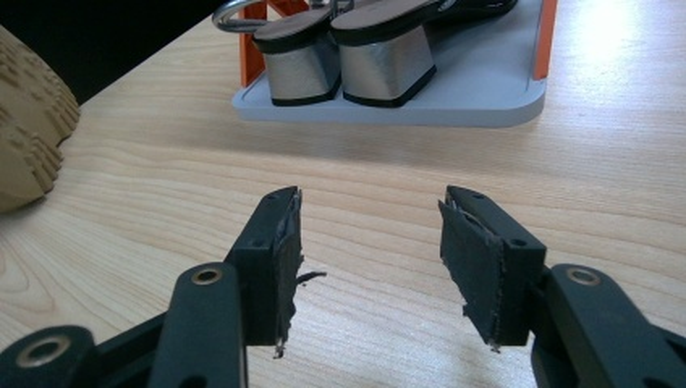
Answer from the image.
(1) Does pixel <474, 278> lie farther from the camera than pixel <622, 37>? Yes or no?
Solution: no
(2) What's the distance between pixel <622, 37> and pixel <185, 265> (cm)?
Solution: 31.2 centimeters
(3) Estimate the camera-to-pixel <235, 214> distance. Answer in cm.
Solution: 21.8 centimeters
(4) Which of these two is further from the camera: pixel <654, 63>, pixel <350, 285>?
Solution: pixel <654, 63>
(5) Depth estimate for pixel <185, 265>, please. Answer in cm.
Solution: 19.9 centimeters
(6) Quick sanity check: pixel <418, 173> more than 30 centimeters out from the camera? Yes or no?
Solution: no
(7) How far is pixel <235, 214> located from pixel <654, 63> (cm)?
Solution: 26.5 centimeters
